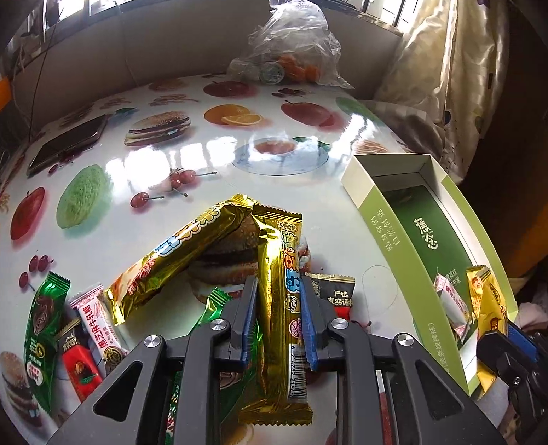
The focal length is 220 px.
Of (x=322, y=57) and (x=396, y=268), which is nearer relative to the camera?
(x=396, y=268)

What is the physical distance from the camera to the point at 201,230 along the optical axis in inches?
5.57

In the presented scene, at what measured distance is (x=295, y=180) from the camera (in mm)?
211

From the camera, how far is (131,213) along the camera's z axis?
0.542 ft

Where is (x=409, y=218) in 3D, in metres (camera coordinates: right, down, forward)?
(0.146, -0.006, 0.202)

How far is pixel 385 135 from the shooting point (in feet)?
0.997

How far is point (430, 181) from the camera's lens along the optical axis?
0.238 meters

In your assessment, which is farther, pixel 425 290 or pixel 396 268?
pixel 396 268

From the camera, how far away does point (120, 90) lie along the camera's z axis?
0.331 m

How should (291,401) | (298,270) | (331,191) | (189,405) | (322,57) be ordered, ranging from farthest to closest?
(322,57) → (331,191) → (298,270) → (291,401) → (189,405)

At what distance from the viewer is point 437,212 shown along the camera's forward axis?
0.216 metres

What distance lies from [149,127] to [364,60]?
0.616m

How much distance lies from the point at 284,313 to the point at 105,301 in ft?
0.419

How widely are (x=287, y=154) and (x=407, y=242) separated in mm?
154

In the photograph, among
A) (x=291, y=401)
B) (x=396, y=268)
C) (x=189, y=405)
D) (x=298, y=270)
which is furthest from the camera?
(x=396, y=268)

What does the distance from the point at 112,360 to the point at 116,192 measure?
157mm

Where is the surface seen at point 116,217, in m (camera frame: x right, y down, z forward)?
(-0.143, -0.005, 0.161)

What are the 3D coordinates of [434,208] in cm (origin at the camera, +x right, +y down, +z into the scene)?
(20.1, -1.8, 21.8)

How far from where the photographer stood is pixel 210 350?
6.4 cm

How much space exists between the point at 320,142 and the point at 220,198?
15.0 cm

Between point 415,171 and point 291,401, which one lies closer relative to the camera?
point 291,401

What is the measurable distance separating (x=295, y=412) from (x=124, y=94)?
0.530 m

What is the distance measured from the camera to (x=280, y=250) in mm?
120
